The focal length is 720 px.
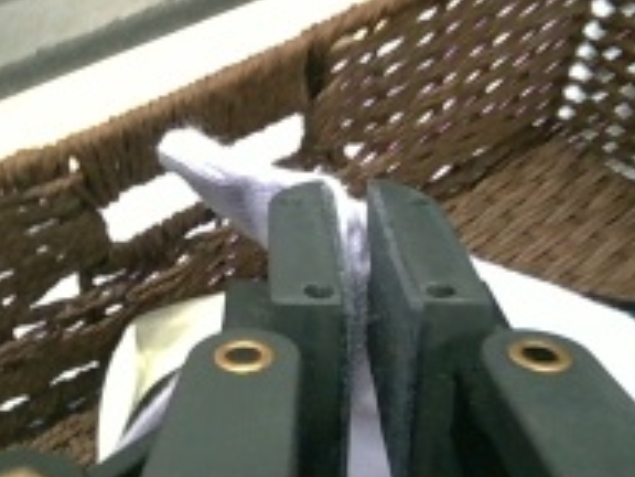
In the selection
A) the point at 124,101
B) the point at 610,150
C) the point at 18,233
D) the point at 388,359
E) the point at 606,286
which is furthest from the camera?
the point at 124,101

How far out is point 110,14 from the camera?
1.48 metres

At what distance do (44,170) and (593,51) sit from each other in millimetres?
243

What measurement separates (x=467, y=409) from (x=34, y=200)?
0.16m

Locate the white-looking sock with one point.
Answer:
(233, 183)

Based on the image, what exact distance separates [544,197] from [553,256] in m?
0.03

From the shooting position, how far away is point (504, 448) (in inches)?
2.62

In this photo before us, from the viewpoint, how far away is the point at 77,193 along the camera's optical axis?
0.20 meters

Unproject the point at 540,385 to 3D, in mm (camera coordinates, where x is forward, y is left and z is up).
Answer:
(68, -20, -13)

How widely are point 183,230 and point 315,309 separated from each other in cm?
17.2

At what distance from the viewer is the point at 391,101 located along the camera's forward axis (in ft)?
0.88

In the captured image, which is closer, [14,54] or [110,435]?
[110,435]

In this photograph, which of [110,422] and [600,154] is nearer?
[110,422]

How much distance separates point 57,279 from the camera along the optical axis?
222mm

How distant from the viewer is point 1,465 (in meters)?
0.06

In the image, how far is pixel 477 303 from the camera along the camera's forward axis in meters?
0.08

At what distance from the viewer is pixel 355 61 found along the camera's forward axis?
0.24 metres

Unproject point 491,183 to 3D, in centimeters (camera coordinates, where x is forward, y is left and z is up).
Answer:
(33.4, -7.9, 2.5)
